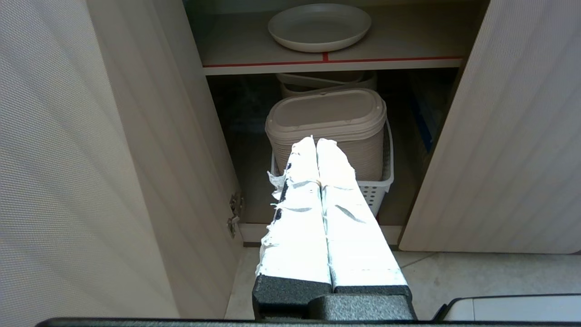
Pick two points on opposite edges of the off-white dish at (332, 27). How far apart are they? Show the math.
Real size ≈ 19.7 cm
Edge pixels: (268, 27), (369, 27)
Size in pixels = 369 - 268 = 101 px
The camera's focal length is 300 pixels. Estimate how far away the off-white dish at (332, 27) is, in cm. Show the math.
Distance = focal length × real size / size in pixels = 300 × 19.7 / 101 = 58.5 cm
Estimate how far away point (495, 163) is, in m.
0.498
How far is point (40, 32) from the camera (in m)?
0.234
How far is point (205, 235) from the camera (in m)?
0.545
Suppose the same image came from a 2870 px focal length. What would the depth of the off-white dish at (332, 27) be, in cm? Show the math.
Distance = focal length × real size / size in pixels = 2870 × 19.7 / 101 = 559.8 cm
